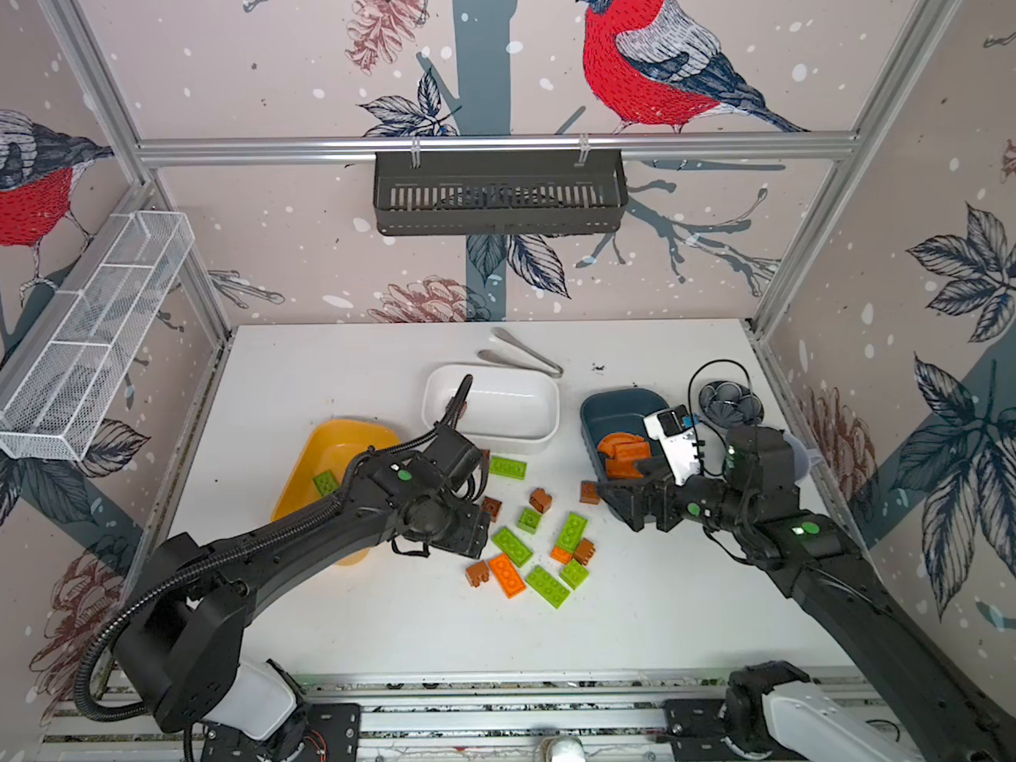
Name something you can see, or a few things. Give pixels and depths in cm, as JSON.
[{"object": "metal tongs", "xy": [515, 352], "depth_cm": 121.2}, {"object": "round silver button", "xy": [564, 757], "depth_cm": 63.8}, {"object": "green 2x3 lego on orange", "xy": [570, 534], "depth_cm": 91.7}, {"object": "dark patterned ceramic bowl", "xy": [725, 399], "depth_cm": 107.2}, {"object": "brown 2x2 lego on side", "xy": [539, 499], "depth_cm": 94.9}, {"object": "black hanging wire basket", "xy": [497, 196], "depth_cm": 108.7}]
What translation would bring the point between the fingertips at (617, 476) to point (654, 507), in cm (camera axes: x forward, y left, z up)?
-9.3, -2.1, -2.2
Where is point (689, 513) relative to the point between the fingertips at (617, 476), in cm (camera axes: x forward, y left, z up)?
-10.3, -6.0, -2.7
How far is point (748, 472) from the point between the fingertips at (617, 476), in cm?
19.8
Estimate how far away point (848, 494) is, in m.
1.013
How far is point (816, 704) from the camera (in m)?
0.600
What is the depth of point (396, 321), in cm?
128.5
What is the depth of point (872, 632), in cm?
48.5
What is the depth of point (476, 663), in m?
0.805
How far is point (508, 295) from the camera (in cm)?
124.2
